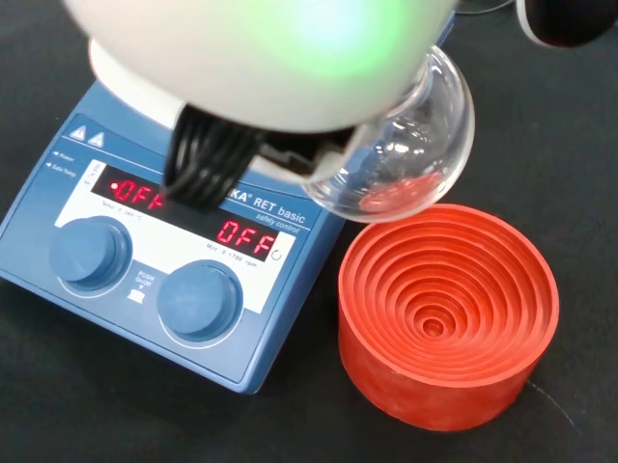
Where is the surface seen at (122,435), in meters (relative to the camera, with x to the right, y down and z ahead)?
(-0.087, 0.094, 0.273)

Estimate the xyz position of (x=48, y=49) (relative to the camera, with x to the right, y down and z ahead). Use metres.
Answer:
(-0.201, -0.141, 0.457)

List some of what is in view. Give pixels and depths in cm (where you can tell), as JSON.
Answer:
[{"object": "red ribbed ring stand", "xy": [448, 314]}, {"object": "small clear round-bottom flask", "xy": [405, 144]}, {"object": "blue heater", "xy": [163, 259], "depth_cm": 28.3}]

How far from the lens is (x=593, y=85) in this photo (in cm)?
40.7

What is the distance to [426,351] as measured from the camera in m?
0.266

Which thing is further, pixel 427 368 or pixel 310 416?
pixel 310 416

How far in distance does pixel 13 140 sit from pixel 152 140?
0.147 meters

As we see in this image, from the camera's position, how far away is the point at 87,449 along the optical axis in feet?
0.886

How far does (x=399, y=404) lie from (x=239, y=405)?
7.5 cm

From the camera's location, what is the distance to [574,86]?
1.336 ft

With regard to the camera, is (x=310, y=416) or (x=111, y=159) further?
(x=111, y=159)

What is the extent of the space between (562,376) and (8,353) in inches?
10.73

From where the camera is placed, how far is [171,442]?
0.887 feet

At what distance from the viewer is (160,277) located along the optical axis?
281 millimetres

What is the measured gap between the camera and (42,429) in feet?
0.906

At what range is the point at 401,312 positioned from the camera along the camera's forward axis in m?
0.287

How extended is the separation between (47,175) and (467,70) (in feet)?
0.940

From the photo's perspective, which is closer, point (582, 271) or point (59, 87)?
point (582, 271)
